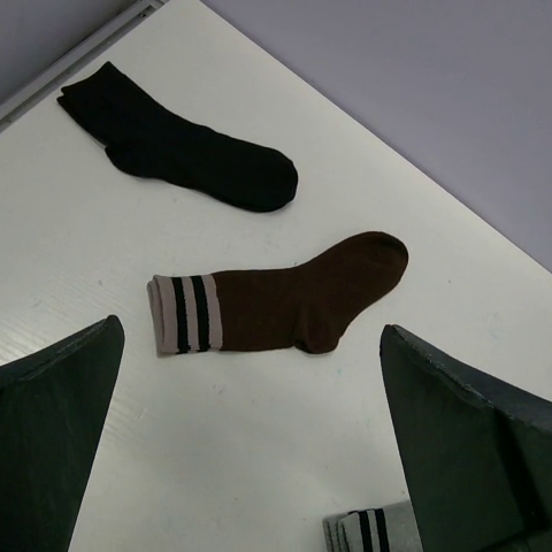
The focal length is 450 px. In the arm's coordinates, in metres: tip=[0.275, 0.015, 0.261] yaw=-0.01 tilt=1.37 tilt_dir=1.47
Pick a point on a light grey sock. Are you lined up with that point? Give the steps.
Light grey sock: at (378, 529)
Where the gripper would land, going straight down: (120, 431)
Error right in the image ≈ 0.241 m
Error up in the image ≈ -0.069 m
Image right, in the arm's axes = (cos(yaw), sin(yaw)) = (cos(-0.01), sin(-0.01)) = (1.000, -0.010)
Image up, in the arm's axes = (-sin(yaw), cos(yaw)) = (0.010, 1.000)
Move = error right × image right + error up × image up = 0.241 × (1.000, -0.010) + (-0.069) × (0.010, 1.000) = (0.240, -0.071) m
Target = tip + move = (0.275, 0.015) + (0.240, -0.071) = (0.515, -0.056) m
Distance to move = √(0.240² + (-0.071)²) = 0.250 m
Lined up (within 0.02 m)? 0.250 ≥ 0.02, so no
